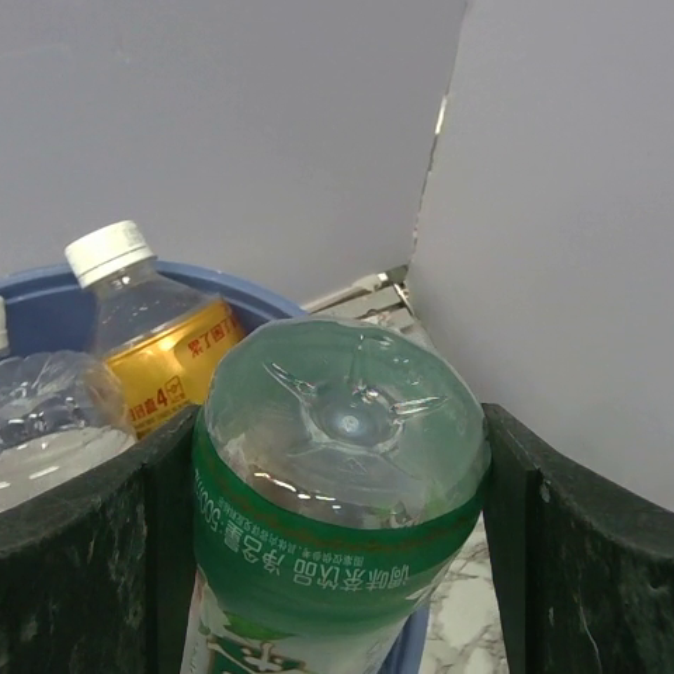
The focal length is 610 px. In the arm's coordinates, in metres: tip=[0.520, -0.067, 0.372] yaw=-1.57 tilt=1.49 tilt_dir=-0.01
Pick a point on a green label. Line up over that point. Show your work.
Green label: pixel (306, 576)
Spot straight below the gripper: (342, 416)
Error right in the picture: about -0.006 m
Error up in the picture: about -0.041 m
Picture right, in the arm's axes = (cos(yaw), sin(yaw)) = (cos(-1.57), sin(-1.57)) = (0.001, -1.000)
Picture up, in the arm's axes = (-sin(yaw), cos(yaw)) = (1.000, 0.001)
Move = error right * picture right + error up * picture up = -0.006 * (0.001, -1.000) + (-0.041) * (1.000, 0.001) = (-0.041, 0.006) m
Target = tip + move = (0.520, -0.067) + (-0.041, 0.006) = (0.479, -0.061) m
Length of the move = sqrt((-0.041)^2 + 0.006^2) = 0.041 m
Lined up before the move (within 0.02 m)? 0.041 >= 0.02, so no
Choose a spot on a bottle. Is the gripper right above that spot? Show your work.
Bottle: pixel (166, 326)
Spot straight below the gripper: (342, 416)
Error right in the picture: about -0.066 m
Error up in the picture: about 0.068 m
Picture right, in the arm's axes = (cos(yaw), sin(yaw)) = (cos(-1.57), sin(-1.57)) = (0.001, -1.000)
Picture up, in the arm's axes = (-sin(yaw), cos(yaw)) = (1.000, 0.001)
Move = error right * picture right + error up * picture up = -0.066 * (0.001, -1.000) + 0.068 * (1.000, 0.001) = (0.068, 0.066) m
Target = tip + move = (0.520, -0.067) + (0.068, 0.066) = (0.588, -0.001) m
Length of the move = sqrt(0.068^2 + 0.066^2) = 0.095 m
Lined up (within 0.02 m)? 0.095 >= 0.02, so no
